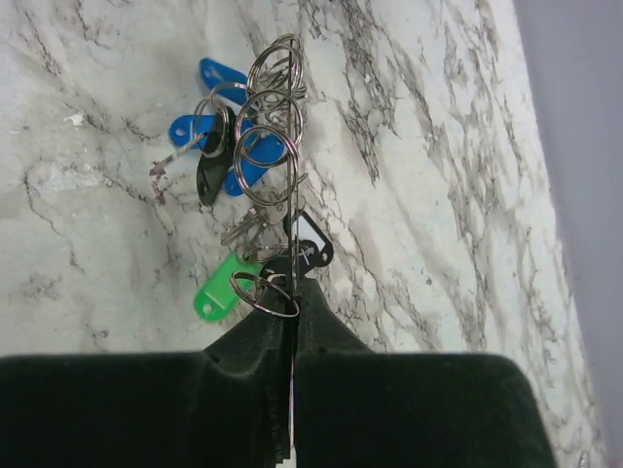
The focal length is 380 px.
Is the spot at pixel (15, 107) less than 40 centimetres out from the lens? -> yep
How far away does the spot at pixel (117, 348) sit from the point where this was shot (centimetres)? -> 19.8 centimetres.
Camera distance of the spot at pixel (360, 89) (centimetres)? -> The spot at pixel (360, 89) sits about 31.8 centimetres away.
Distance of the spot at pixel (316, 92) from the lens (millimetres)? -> It's 291 millimetres away.
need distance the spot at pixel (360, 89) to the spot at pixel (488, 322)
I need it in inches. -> Roughly 10.5 inches in a straight line.
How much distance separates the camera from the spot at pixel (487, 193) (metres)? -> 0.417 metres or so.
